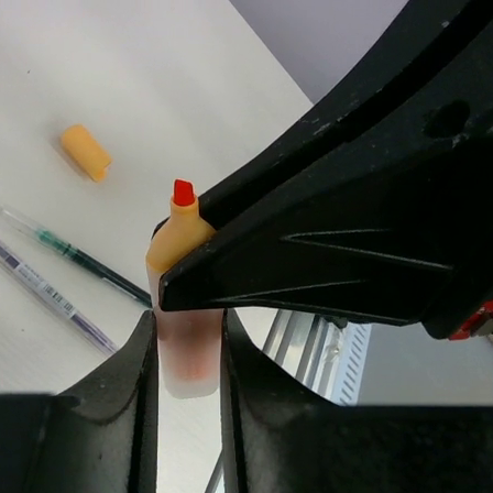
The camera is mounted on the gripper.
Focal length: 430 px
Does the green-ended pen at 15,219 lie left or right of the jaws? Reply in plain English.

The side of the gripper that the green-ended pen at 15,219 is on is the left.

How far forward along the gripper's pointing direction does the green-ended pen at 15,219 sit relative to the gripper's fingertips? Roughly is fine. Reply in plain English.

The forward offset of the green-ended pen at 15,219 from the gripper's fingertips along the gripper's axis is 13 cm.

